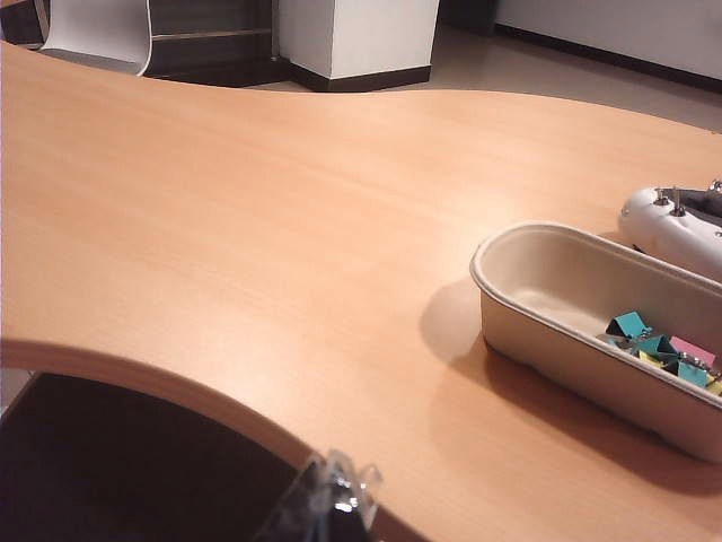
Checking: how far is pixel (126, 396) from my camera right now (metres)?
About 0.303 metres
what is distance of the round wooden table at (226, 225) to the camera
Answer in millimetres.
About 399 millimetres
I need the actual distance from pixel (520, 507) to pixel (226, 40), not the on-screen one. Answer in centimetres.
About 315.8 centimetres
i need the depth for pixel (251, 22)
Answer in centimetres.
About 296.5 centimetres
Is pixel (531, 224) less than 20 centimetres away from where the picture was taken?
No
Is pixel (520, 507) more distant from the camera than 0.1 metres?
Yes
